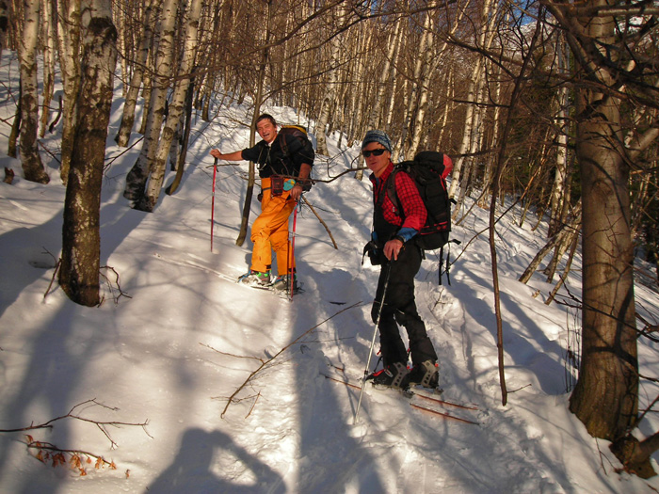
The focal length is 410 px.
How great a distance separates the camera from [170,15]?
7.14 m

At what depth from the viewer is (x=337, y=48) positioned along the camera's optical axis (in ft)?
45.9

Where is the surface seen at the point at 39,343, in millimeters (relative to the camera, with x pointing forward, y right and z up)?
(2750, -1938, -647)

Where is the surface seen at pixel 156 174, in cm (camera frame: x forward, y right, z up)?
(788, -330, 139)

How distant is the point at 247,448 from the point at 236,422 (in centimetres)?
26

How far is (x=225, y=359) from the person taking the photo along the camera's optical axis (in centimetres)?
356

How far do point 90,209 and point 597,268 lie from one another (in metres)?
4.03

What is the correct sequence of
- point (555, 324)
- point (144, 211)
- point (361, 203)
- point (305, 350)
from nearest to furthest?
point (305, 350), point (555, 324), point (144, 211), point (361, 203)

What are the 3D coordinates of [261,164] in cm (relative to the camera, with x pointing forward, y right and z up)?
(556, -92, 112)

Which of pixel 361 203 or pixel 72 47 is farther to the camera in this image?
pixel 361 203

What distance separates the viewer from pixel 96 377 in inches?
105

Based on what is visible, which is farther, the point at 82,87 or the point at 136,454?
the point at 82,87

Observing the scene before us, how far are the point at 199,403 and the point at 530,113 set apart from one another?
307cm

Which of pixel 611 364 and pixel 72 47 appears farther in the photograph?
pixel 72 47

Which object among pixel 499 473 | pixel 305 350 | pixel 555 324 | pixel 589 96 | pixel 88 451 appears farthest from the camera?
pixel 555 324

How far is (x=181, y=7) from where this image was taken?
40.6ft

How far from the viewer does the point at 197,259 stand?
5.58 metres

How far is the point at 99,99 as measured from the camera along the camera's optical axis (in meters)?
3.34

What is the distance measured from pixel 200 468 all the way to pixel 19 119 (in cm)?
826

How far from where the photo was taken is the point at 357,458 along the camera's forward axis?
101 inches

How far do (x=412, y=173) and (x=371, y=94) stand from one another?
26.7m

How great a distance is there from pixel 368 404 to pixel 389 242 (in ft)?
4.25

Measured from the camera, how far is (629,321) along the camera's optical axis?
2979mm
